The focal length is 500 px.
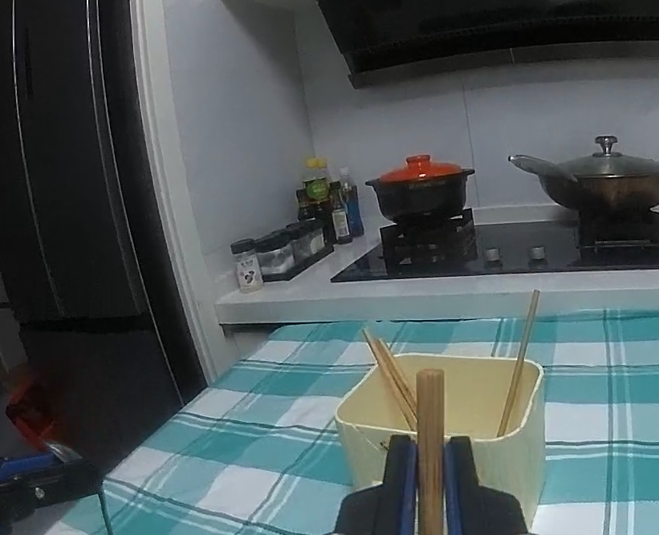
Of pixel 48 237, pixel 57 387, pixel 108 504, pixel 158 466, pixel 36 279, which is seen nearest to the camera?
pixel 108 504

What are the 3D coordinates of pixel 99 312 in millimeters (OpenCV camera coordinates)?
(-614, 102, 1199)

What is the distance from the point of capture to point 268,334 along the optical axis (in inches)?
40.49

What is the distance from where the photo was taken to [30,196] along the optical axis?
4.054ft

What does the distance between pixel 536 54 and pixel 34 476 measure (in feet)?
4.168

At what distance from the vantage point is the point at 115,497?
528 mm

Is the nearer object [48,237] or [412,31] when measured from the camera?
[412,31]

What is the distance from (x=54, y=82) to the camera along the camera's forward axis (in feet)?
3.465

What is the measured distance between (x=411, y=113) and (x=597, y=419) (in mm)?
1050

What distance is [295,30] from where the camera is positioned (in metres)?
1.398

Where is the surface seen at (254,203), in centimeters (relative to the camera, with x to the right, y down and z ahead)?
(-18.8, -16.0, 121.4)

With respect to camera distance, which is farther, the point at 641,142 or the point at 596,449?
the point at 641,142

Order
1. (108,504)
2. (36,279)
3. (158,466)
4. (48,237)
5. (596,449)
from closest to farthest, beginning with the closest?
(596,449) < (108,504) < (158,466) < (48,237) < (36,279)

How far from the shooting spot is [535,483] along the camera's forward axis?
368 millimetres

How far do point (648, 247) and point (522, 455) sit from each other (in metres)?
0.714

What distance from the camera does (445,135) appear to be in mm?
1300

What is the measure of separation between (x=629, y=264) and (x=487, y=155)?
590 mm

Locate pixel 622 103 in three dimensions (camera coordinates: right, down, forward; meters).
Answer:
(0.724, -0.445, 1.055)

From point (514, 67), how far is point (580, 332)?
2.641 ft

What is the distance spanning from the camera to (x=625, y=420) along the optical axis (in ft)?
1.481

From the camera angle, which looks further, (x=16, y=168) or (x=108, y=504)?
(x=16, y=168)

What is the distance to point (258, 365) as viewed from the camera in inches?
32.68

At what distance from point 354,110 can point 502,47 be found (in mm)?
473
